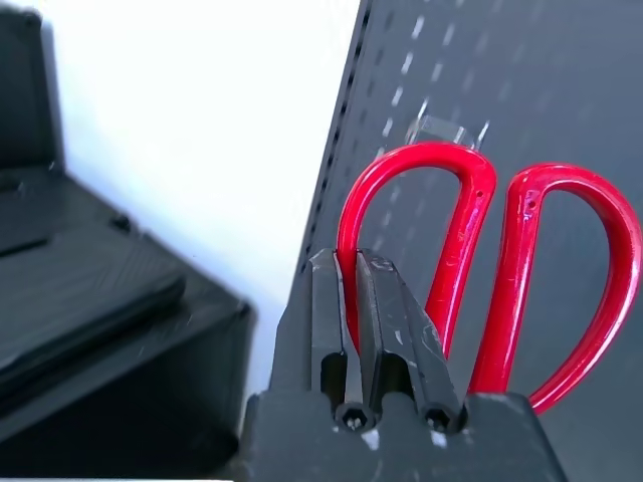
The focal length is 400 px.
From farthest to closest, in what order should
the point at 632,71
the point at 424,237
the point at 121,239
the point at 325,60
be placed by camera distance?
the point at 121,239 → the point at 325,60 → the point at 424,237 → the point at 632,71

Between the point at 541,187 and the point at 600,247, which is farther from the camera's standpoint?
the point at 600,247

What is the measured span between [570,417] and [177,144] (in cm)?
68.8

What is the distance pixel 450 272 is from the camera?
118 mm

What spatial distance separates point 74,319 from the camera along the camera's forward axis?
52.2 centimetres

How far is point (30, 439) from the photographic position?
0.454 metres

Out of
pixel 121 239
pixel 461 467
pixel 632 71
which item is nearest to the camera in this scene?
pixel 461 467

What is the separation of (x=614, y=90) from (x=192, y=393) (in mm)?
704

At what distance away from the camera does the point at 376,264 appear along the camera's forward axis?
0.111 m

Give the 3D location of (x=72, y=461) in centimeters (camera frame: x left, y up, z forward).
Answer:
(32.9, -29.2, 52.6)

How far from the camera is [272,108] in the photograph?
0.557m

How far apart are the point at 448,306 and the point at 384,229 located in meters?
0.226

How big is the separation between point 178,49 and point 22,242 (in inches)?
16.88

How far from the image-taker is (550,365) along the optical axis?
0.286m

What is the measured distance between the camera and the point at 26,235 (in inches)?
28.38

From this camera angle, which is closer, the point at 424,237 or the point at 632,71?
the point at 632,71

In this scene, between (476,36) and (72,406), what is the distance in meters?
0.577

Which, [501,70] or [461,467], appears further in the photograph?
[501,70]

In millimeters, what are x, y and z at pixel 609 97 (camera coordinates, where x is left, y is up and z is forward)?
(-167, 84, 228)

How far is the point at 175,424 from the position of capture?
69.4cm

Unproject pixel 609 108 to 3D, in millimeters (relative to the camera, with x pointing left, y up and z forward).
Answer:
(-168, 78, 229)

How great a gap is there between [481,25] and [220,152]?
0.480 meters

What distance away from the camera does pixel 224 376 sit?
76.0cm
